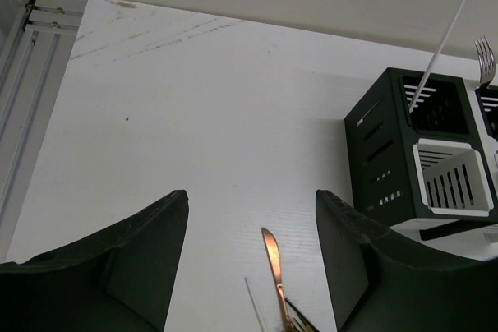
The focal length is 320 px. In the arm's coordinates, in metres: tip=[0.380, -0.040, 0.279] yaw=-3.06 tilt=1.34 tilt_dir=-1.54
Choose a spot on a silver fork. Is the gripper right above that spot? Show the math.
Silver fork: pixel (485, 53)
Spot straight below the gripper: (214, 269)
Offset right in the image ≈ 0.305 m
Offset up in the image ≈ 0.236 m
Image right, in the arm's axes = (cos(yaw), sin(yaw)) = (cos(-3.06), sin(-3.06)) = (-0.997, -0.082)
Image up, in the arm's axes = (-sin(yaw), cos(yaw)) = (0.082, -0.997)
Move = offset right × image right + offset up × image up = 0.305 × (-0.997, -0.082) + 0.236 × (0.082, -0.997) = (-0.285, -0.260) m
Target = tip + move = (0.380, -0.040) + (-0.285, -0.260) = (0.095, -0.300) m
Length of the move = √((-0.285)² + (-0.260)²) = 0.386 m
Lined up (within 0.02 m)? 0.386 ≥ 0.02, so no
